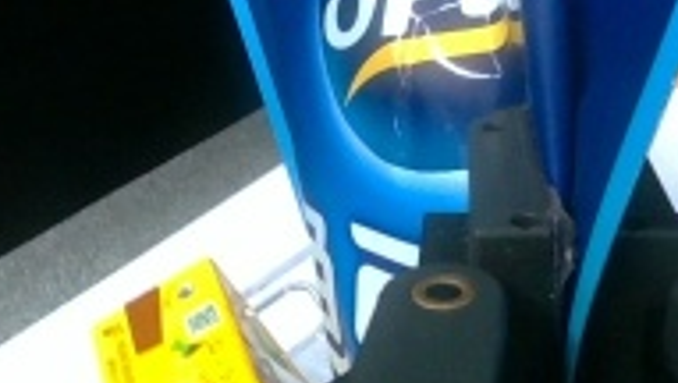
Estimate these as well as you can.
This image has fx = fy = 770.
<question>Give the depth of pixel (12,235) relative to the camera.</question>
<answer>It's 146.2 centimetres away.</answer>
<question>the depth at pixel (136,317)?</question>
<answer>About 24.6 centimetres from the camera.</answer>
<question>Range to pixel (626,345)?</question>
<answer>Roughly 8.0 centimetres.</answer>
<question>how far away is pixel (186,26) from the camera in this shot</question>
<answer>It's about 139.4 centimetres away.</answer>
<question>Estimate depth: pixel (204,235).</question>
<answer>Close to 43.6 centimetres.</answer>
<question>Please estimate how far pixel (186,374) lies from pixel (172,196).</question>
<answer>I'd say 136.7 centimetres.</answer>
